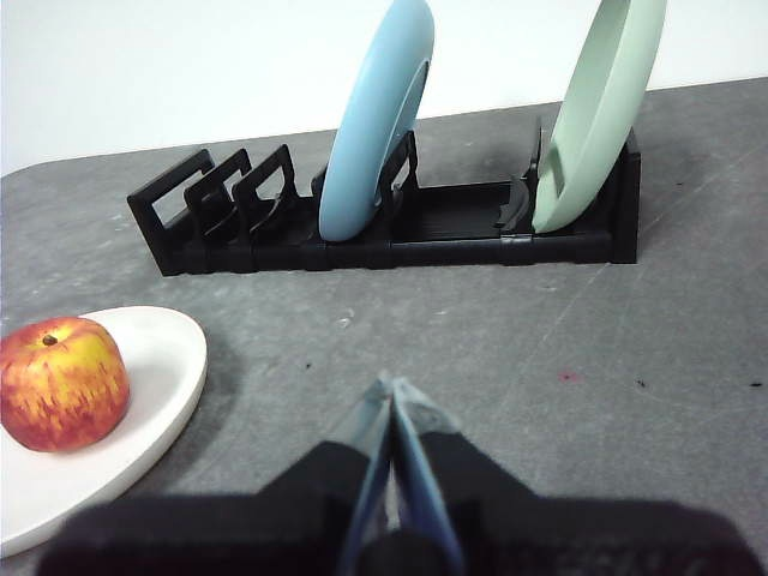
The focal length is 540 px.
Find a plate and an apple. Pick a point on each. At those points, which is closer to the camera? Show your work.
Plate: at (161, 342), depth ≈ 38.3 cm
Apple: at (65, 393), depth ≈ 29.0 cm
Comparison: 29.0 < 38.3
Closer: apple
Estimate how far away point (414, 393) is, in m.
0.12
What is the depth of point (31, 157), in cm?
96.6
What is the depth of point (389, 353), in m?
0.34
